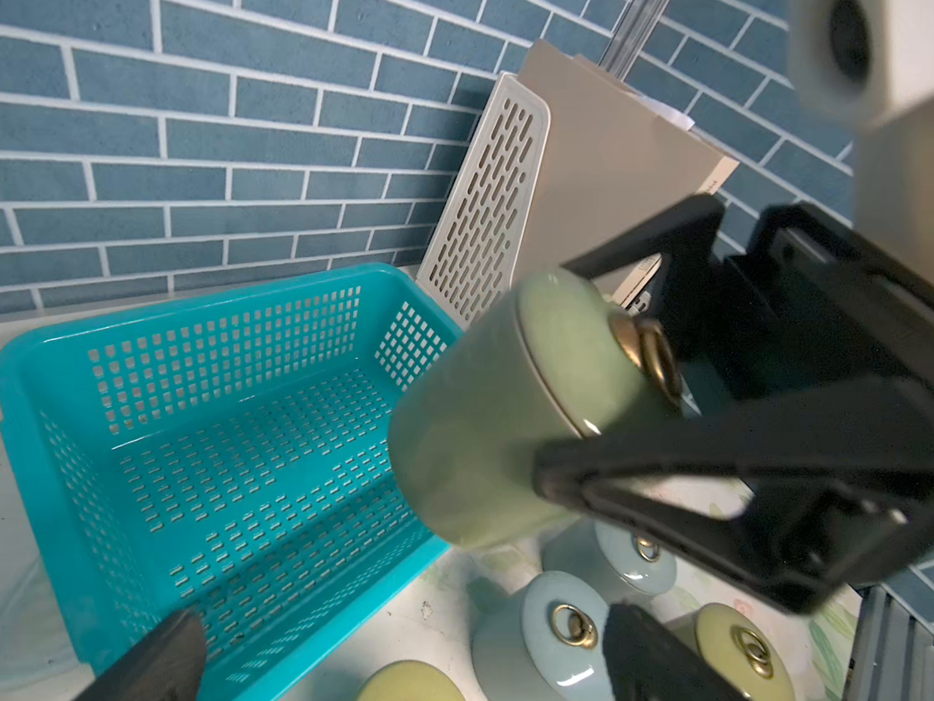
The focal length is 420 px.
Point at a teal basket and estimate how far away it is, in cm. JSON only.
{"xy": [196, 421], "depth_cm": 39.8}
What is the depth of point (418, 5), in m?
0.443
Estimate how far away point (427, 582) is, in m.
0.374
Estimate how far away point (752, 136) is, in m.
0.571
